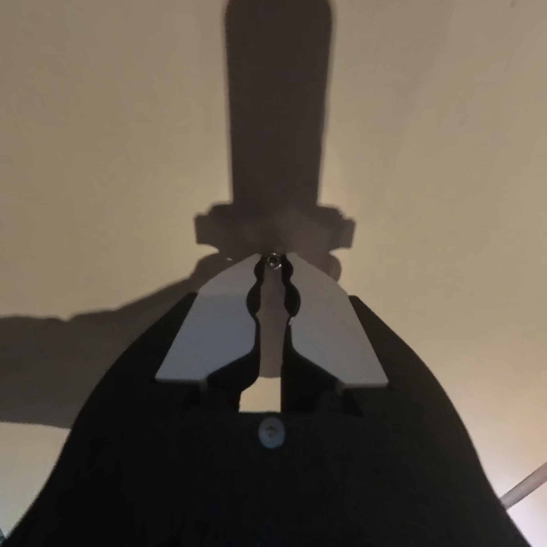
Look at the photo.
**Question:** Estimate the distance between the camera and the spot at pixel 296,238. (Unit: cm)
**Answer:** 14.1 centimeters

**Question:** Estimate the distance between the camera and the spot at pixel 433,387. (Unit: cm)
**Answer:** 6.2 centimeters

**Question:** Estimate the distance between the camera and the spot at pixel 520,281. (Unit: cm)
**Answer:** 15.1 centimeters

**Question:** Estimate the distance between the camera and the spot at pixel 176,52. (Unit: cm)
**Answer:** 10.5 centimeters

